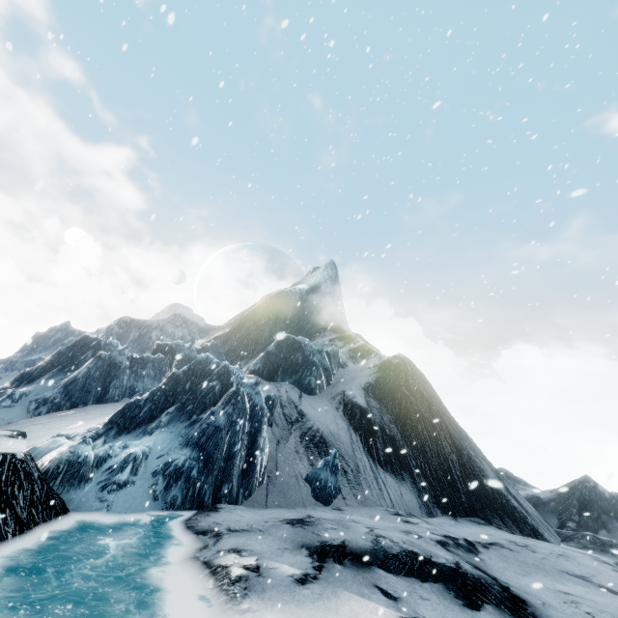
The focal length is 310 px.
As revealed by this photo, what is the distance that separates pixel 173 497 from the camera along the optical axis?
9781 mm

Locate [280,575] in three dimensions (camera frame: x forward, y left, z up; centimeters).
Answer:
(602, 55, -518)

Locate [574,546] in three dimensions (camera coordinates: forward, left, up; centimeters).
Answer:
(1662, -1426, -1275)

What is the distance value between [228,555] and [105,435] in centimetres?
818

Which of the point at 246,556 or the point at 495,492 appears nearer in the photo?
the point at 246,556

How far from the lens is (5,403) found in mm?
17797

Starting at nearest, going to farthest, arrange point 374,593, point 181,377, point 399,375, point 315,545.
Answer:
point 374,593 → point 315,545 → point 181,377 → point 399,375

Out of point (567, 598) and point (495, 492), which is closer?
point (567, 598)

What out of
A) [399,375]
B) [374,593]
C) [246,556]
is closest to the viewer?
[374,593]

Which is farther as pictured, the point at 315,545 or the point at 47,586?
the point at 315,545

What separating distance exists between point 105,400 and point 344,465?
16.9 m

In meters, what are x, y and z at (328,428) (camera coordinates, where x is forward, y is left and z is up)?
(17.22, -1.10, -6.65)

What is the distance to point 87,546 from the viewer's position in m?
6.76

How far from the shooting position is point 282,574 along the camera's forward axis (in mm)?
6066

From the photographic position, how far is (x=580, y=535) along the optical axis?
57.8 ft

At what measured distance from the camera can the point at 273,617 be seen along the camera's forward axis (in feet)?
15.7

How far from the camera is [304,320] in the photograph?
42094mm

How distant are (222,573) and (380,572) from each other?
3.36m

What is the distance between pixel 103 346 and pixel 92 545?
21.4 m

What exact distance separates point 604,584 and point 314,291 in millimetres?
42036

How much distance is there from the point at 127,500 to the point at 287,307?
35937 mm

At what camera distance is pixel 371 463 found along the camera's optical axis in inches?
634

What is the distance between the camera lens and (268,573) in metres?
6.00
